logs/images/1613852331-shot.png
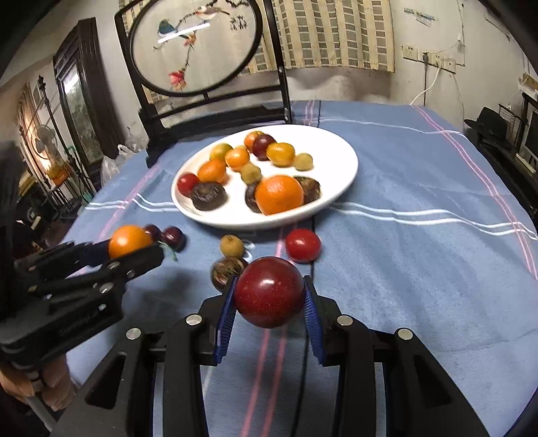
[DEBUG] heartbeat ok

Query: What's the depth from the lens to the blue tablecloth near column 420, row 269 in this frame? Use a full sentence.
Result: Seen from the camera, the blue tablecloth near column 420, row 269 lies at a depth of 15.4 cm.
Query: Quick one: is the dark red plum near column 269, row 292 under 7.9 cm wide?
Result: yes
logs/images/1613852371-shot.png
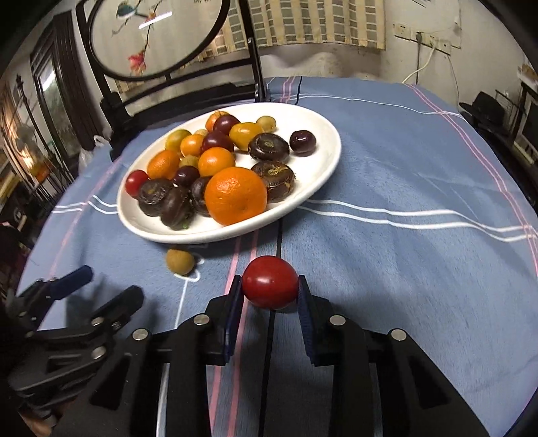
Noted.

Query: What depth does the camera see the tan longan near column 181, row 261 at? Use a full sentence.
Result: Relative to the camera, the tan longan near column 181, row 261 sits at a depth of 14.3 cm.
